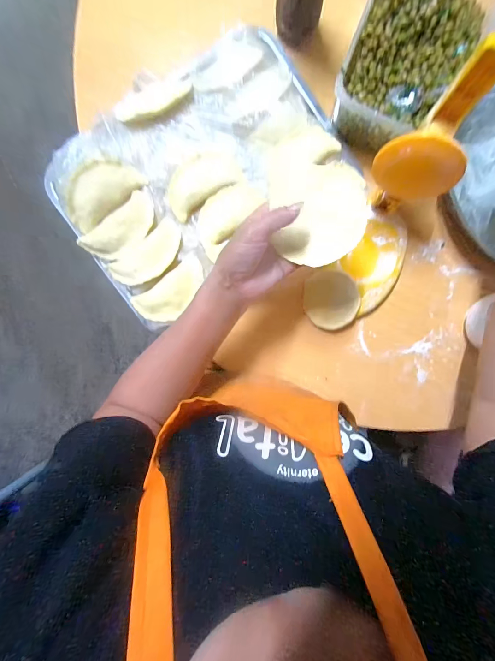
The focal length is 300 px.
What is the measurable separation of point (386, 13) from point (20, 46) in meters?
1.573

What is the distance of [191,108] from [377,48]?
0.834ft

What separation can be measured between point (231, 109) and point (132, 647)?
0.531 meters

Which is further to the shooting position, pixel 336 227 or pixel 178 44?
pixel 178 44

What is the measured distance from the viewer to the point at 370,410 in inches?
18.47

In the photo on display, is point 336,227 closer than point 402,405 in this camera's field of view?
Yes

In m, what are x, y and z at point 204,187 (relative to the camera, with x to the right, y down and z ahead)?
(-0.057, -0.193, 0.415)

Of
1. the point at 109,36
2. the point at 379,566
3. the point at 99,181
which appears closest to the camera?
the point at 379,566

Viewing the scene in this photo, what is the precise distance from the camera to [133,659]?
0.140 meters

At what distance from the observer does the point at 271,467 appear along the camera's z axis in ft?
0.831

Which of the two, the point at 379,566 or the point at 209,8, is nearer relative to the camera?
the point at 379,566

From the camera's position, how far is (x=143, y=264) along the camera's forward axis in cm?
41.5

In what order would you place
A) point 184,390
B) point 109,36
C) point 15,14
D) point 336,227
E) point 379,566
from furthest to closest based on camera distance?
point 15,14, point 109,36, point 184,390, point 336,227, point 379,566

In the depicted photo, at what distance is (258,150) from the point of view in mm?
424

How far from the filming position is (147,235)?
16.39 inches

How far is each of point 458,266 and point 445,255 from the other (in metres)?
0.028

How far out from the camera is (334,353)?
1.539ft

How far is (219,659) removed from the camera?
14.0cm

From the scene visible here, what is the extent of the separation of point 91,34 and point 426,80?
47.7 cm

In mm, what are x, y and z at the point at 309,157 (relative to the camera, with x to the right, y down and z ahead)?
(86, -238, 419)

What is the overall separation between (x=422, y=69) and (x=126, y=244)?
1.548 feet

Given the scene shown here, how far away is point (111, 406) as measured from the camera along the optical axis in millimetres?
351

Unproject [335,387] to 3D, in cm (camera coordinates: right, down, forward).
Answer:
(14.0, 9.0, 46.9)
